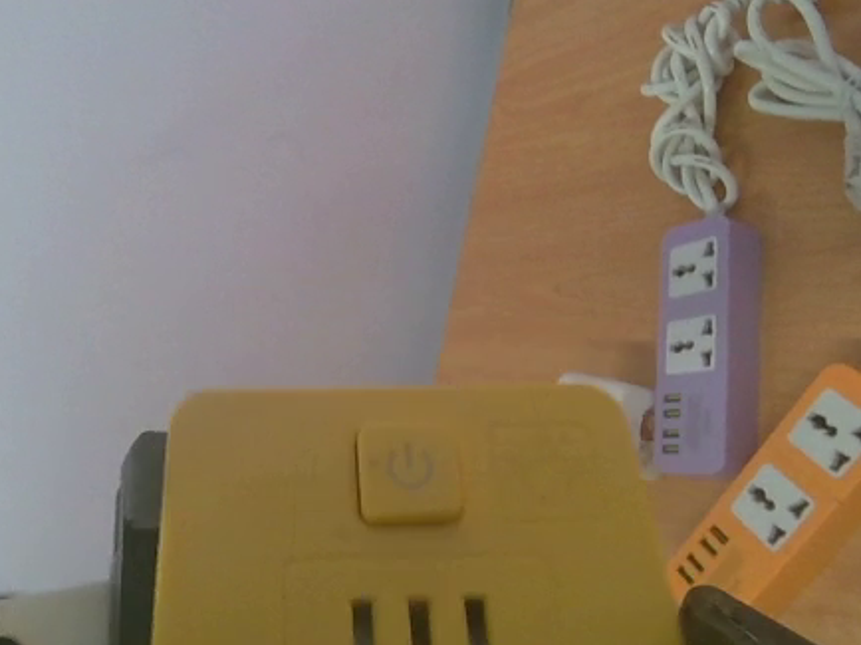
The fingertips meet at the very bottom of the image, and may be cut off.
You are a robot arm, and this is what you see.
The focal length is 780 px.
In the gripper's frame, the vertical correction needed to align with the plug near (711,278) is 9.4 cm down.
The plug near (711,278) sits 44.6 cm from the gripper's fingertips.
